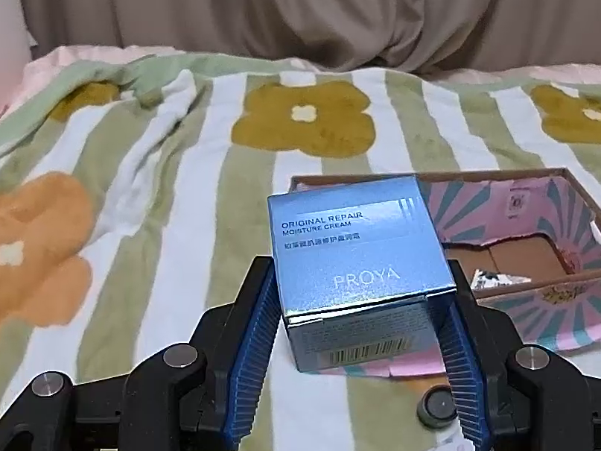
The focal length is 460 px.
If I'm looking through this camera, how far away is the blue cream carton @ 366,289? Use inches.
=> 4.2 inches
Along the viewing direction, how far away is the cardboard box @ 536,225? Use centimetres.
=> 55.2 centimetres
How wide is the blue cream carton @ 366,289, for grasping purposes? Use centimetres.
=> 4.2 centimetres
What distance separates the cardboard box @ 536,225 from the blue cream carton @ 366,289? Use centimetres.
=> 50.1 centimetres
